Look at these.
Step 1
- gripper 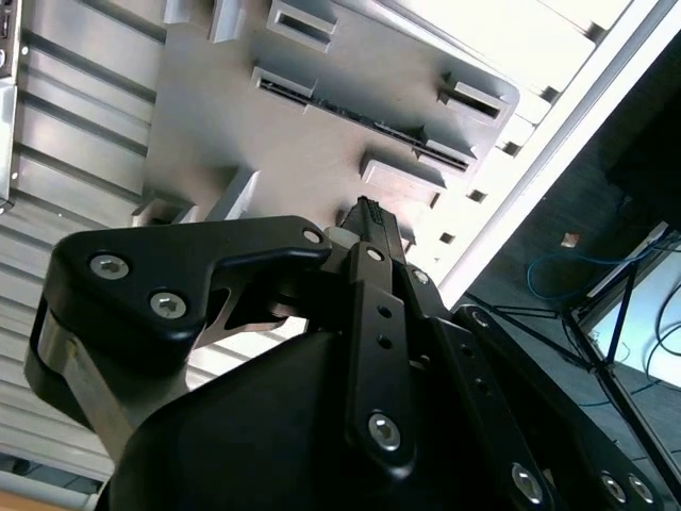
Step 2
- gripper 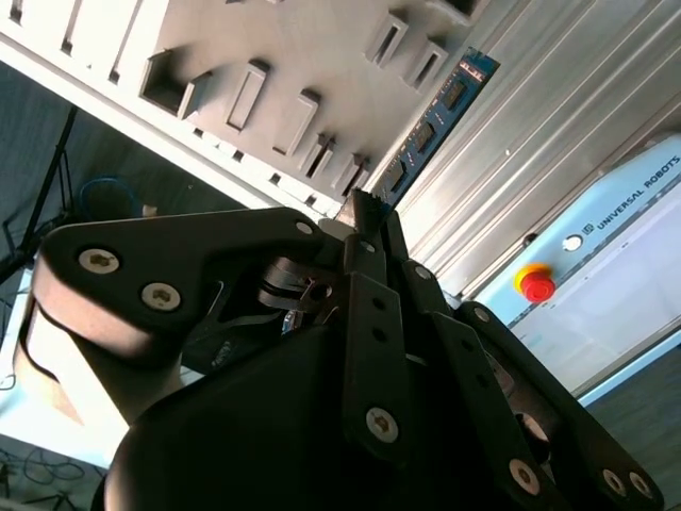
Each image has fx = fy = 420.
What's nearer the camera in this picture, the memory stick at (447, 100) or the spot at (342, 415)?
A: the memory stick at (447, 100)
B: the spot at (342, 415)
B
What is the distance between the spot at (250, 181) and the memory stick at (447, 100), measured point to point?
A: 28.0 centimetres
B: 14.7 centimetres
A
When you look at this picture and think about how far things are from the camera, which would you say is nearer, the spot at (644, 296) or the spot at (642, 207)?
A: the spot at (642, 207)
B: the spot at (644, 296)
A
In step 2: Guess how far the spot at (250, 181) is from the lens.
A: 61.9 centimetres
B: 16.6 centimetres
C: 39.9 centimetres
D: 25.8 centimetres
C
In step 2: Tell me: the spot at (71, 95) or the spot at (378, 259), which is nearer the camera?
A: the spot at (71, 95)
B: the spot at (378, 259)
B
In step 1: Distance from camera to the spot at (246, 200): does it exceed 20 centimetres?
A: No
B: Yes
B
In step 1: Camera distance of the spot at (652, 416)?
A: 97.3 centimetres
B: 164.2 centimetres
B
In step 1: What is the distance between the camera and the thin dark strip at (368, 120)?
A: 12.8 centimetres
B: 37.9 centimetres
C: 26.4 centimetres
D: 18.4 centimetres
C
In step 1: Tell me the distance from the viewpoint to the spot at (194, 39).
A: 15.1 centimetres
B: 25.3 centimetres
B
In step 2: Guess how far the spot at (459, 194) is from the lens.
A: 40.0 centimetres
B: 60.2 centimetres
A
